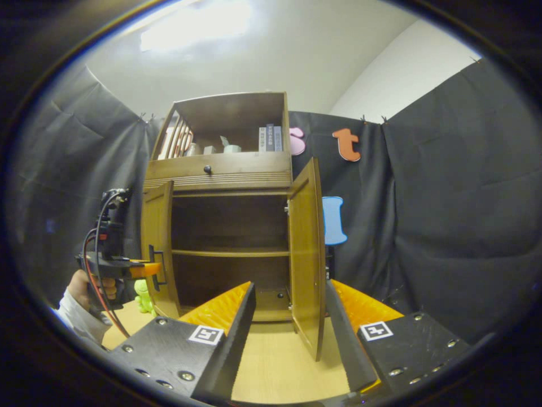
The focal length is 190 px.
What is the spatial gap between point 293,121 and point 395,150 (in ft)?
2.242

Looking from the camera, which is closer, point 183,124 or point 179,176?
point 179,176

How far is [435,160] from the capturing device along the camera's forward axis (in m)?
0.601

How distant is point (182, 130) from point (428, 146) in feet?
4.503

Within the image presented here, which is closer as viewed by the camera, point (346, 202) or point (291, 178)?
point (291, 178)

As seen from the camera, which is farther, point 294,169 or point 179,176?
point 294,169

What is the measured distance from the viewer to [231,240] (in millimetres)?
808

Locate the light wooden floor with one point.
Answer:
(274,362)

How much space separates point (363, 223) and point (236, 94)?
971 millimetres

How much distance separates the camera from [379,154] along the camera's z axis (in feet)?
3.114

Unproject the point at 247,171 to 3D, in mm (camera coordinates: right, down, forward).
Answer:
(-72, -110, 541)

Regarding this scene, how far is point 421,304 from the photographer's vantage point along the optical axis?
20.82 inches

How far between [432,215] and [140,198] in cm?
156.4

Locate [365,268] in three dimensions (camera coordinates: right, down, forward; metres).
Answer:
(0.503, 0.400, 0.821)

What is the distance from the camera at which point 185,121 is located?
2.783 ft

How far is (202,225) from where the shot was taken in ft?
2.696

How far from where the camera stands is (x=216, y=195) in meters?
0.541

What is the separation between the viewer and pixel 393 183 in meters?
0.875

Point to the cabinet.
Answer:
[230,164]
